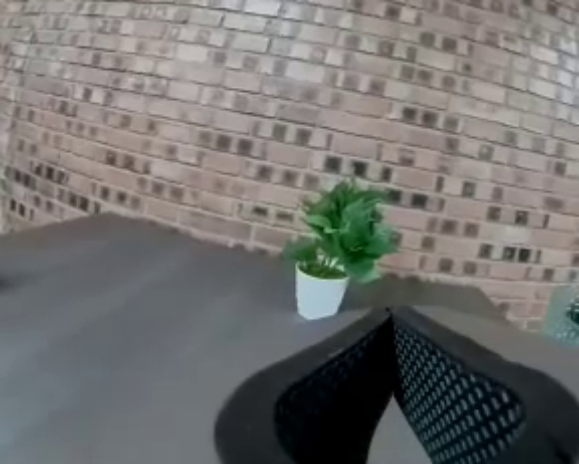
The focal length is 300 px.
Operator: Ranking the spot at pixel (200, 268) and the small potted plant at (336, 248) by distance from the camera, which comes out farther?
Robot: The spot at pixel (200, 268)
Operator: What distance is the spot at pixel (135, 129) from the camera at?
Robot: Approx. 94.8 cm
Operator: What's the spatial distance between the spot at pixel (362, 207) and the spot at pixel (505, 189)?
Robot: Approx. 51.3 cm
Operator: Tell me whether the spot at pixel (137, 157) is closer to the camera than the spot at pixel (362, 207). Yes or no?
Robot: No
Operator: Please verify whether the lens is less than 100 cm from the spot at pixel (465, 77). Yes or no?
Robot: Yes
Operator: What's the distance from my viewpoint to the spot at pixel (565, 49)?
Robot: Approx. 56.7 cm
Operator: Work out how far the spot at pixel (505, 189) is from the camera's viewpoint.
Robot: Approx. 73.6 cm
